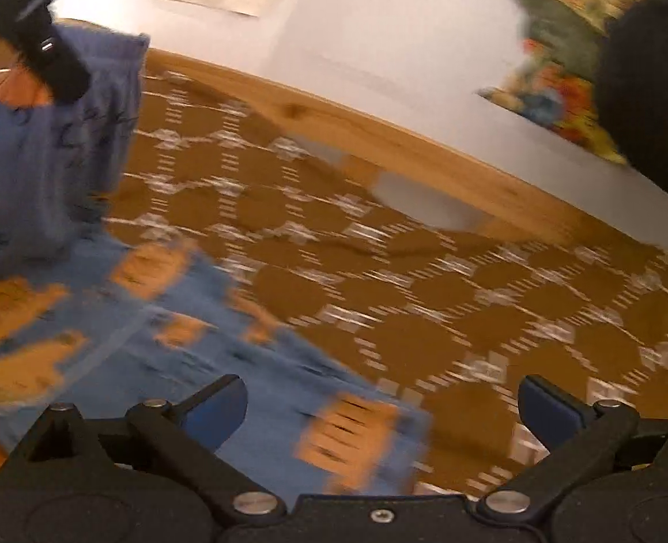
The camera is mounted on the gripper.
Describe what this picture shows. An open black gripper is in front of a blue and orange cloth lying on a brown cover with a white pattern, with a wooden rail and a pale wall behind.
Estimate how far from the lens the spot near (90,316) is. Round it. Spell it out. Twenty-four centimetres
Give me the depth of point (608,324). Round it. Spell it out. Thirty centimetres
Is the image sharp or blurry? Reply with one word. Blurry
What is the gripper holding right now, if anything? The gripper isn't holding anything.
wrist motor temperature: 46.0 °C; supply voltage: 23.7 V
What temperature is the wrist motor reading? The wrist motor temperature reads 46.0 °C.
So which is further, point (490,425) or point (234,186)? Point (234,186)
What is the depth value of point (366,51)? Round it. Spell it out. Fifty-four centimetres
